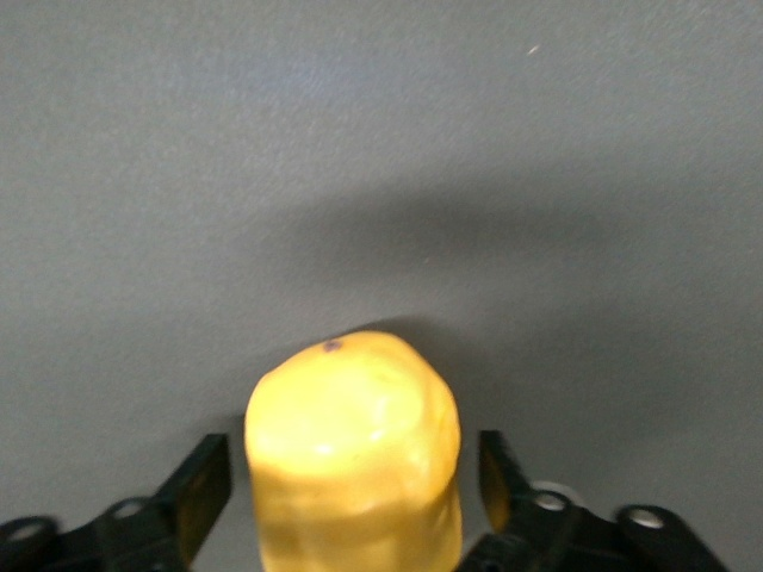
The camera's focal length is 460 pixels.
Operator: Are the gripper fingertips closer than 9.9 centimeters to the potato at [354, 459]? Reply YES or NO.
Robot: YES
